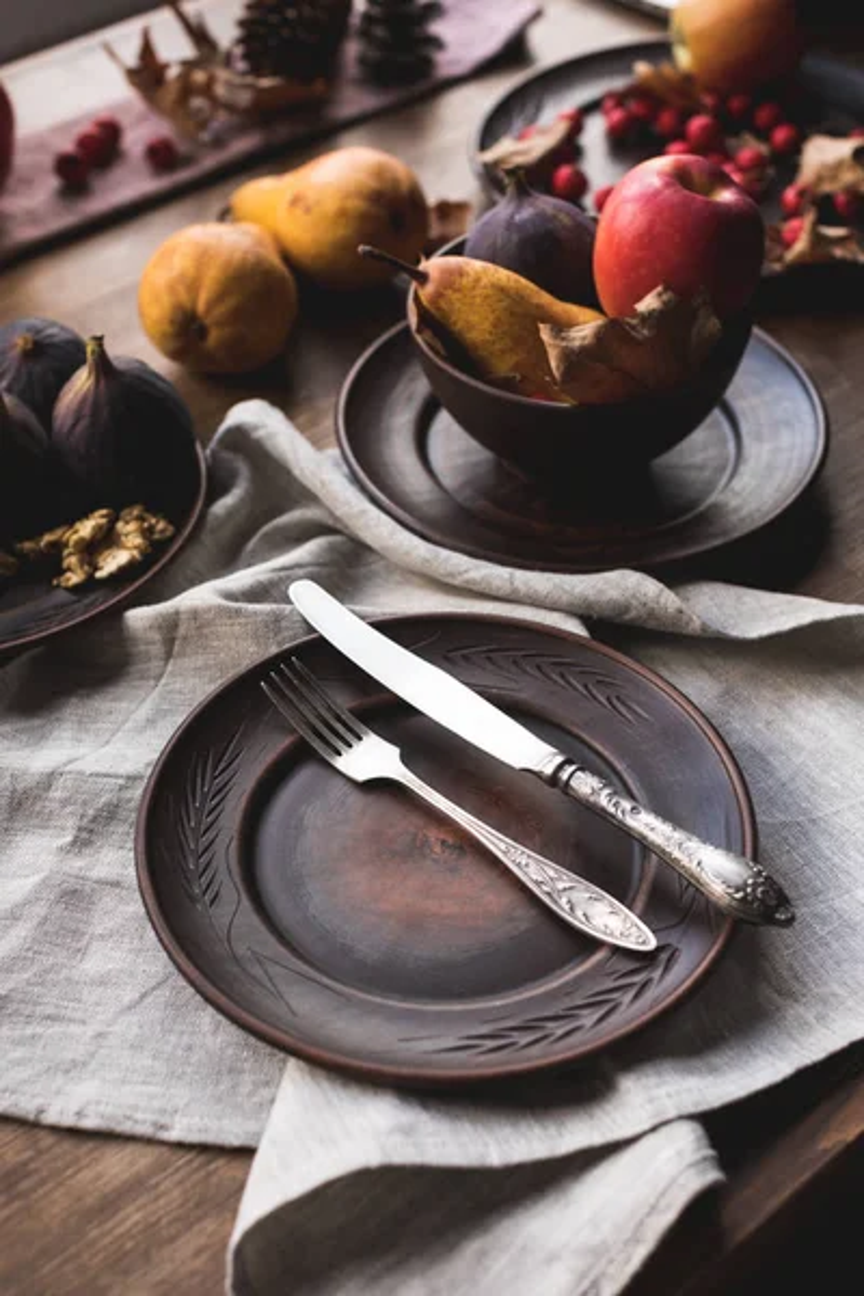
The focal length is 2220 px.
Query: From point [368, 288], how far is the yellow pear at [491, 316] (mm)?
Result: 274
Query: In the actual world, the dark ceramic plate at [422, 893] is how far from the ceramic bowl at [579, 426] (mm)?
Result: 241
Query: If you measured straight from the bowl of fruit at [597, 320] to the silver fork at [387, 765] with a ruler, what would you get (mm)?
Result: 233
Query: So how far is point [96, 960] from the silver knife at [543, 759] (mm)?
Result: 192
Query: Guess how far the bowl of fruit at [597, 320] is from the lens. (in mm)
Result: 997
Query: Range to the yellow pear at [491, 316] (mm)?
Result: 997
Query: Find the distance between point [180, 316] and point [439, 640]. (in mm)
Result: 286
Query: Is the gap between the camera and the ceramic bowl at [579, 426] smaller than 500 mm? Reply YES or NO.
Result: NO.
